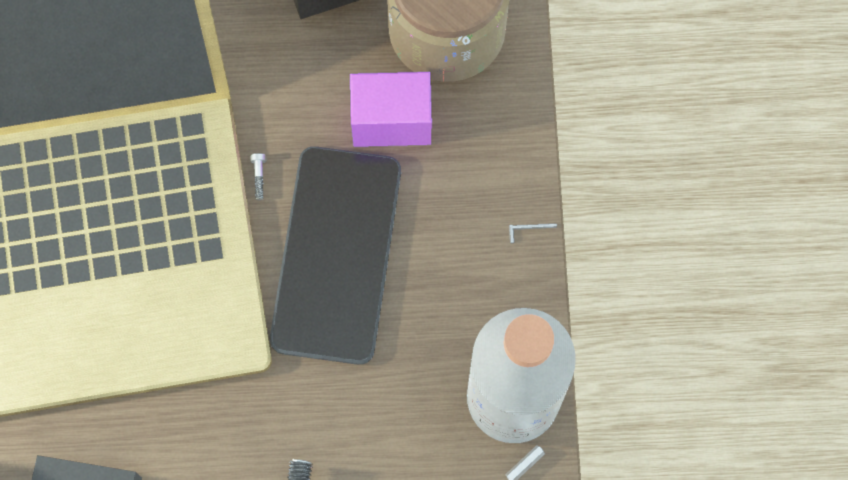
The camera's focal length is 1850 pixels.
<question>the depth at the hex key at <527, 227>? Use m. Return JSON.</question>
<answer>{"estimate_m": 1.33}</answer>
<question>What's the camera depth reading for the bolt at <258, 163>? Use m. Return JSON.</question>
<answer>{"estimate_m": 1.34}</answer>
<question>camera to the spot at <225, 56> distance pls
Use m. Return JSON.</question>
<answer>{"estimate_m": 1.37}</answer>
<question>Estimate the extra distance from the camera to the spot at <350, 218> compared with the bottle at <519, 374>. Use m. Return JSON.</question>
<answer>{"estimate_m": 0.19}</answer>
